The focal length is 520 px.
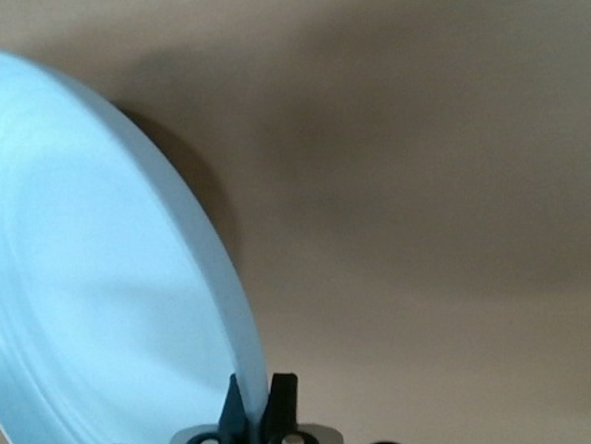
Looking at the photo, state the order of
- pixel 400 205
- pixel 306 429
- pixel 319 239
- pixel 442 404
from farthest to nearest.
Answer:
pixel 442 404
pixel 319 239
pixel 400 205
pixel 306 429

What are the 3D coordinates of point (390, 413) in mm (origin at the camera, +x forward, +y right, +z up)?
(433, 79, -159)

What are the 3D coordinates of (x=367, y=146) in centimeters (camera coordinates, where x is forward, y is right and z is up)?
(33.3, 4.6, 4.8)

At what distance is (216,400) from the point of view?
0.197m

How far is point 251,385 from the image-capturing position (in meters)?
0.140

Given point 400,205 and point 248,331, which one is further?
point 400,205

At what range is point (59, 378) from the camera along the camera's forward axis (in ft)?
0.808

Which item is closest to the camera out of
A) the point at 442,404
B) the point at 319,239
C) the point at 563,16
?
the point at 563,16

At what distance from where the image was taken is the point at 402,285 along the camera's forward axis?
0.372 metres

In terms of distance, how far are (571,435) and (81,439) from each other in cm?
34.1

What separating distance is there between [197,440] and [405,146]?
246 mm

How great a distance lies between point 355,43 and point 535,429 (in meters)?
0.314

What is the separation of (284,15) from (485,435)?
0.347 meters

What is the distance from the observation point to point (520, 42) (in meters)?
0.278

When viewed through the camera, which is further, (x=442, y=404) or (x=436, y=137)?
(x=442, y=404)

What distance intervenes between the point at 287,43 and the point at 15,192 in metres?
0.181

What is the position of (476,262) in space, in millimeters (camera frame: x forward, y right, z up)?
(346, 121, -27)

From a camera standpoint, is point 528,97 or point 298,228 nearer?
point 528,97

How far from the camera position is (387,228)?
1.167 ft

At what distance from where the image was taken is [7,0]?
1.215 feet

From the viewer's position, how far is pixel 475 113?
0.303 metres

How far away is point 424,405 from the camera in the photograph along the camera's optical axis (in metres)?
0.417

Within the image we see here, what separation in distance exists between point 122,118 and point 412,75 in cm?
19.8
